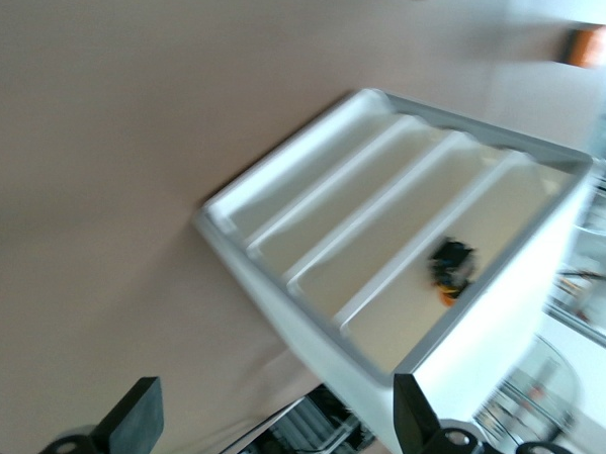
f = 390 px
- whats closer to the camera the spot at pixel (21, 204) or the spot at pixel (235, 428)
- Looks like the spot at pixel (21, 204).
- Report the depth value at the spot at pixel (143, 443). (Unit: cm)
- Its depth is about 13.1 centimetres.
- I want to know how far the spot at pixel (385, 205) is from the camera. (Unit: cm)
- Close to 40.3 centimetres.
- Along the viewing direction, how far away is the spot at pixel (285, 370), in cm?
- 73.8 centimetres, roughly.
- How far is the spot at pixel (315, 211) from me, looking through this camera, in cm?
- It's about 42.8 centimetres away.
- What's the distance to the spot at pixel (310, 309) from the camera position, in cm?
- About 32.4 centimetres from the camera.
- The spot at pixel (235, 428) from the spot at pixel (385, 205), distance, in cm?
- Looks like 54.3 centimetres.
